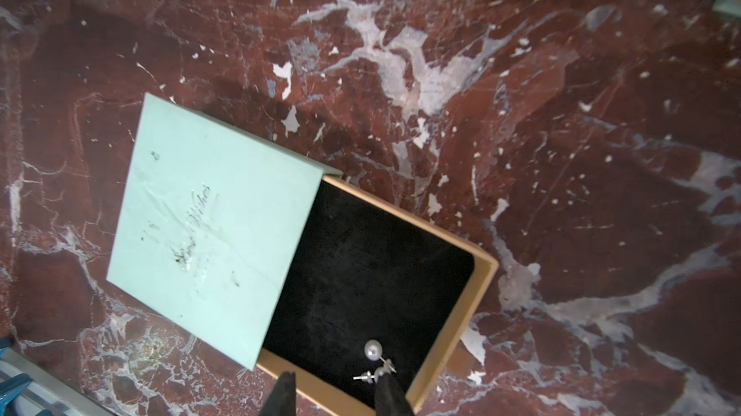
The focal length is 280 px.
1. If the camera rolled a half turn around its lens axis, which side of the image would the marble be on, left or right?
left
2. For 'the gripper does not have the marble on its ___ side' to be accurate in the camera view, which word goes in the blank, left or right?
left
